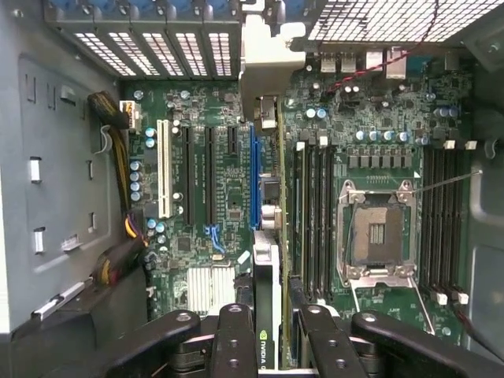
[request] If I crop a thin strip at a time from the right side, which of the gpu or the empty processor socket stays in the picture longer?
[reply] The gpu
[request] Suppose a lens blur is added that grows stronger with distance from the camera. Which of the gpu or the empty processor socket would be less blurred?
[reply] The gpu
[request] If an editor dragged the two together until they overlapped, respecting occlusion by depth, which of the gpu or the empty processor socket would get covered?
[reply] The empty processor socket
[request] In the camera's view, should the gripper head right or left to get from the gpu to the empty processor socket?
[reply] Right
